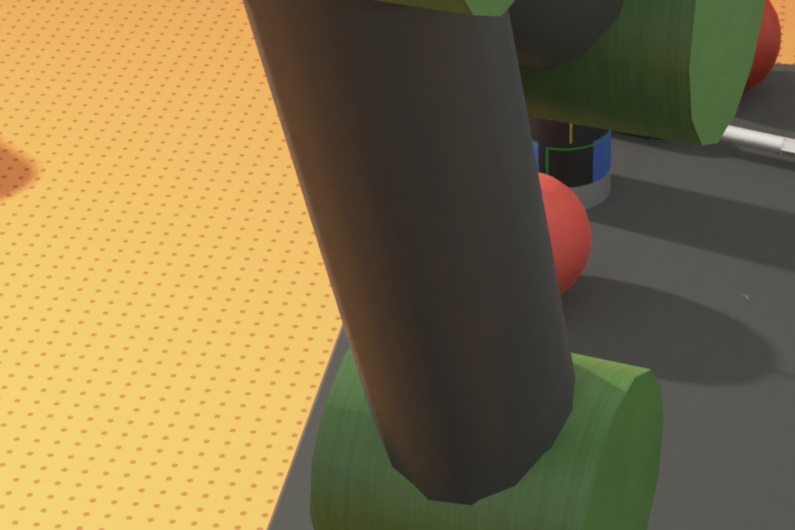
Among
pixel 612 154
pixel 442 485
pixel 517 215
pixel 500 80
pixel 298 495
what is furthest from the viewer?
pixel 612 154

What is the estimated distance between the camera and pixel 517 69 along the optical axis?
639 millimetres

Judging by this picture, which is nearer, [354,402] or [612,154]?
[354,402]

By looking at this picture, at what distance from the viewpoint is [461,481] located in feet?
2.419

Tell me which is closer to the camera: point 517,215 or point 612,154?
point 517,215

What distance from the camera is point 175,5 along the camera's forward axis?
3185 millimetres

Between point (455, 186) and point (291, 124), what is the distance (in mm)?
51

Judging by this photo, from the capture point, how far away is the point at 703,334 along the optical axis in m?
1.057

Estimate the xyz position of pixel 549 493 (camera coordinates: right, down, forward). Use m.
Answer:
(0.052, 0.078, 0.738)

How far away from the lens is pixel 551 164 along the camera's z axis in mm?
1147

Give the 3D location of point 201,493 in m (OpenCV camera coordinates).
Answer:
(-0.199, 0.233, 2.192)

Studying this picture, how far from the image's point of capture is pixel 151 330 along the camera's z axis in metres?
2.452

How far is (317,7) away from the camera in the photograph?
0.569 m

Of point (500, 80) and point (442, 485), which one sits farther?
point (442, 485)

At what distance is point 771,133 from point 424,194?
2.087ft

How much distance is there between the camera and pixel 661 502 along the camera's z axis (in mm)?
947

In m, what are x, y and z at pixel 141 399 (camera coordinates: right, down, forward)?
(-0.277, 0.146, 2.337)

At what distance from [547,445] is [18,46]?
2.451 metres

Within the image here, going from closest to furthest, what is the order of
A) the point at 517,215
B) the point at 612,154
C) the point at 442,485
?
the point at 517,215
the point at 442,485
the point at 612,154

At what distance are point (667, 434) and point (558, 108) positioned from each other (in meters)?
0.317

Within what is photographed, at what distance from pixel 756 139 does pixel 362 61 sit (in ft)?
2.105

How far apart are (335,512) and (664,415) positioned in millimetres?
273

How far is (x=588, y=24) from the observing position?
66.4cm
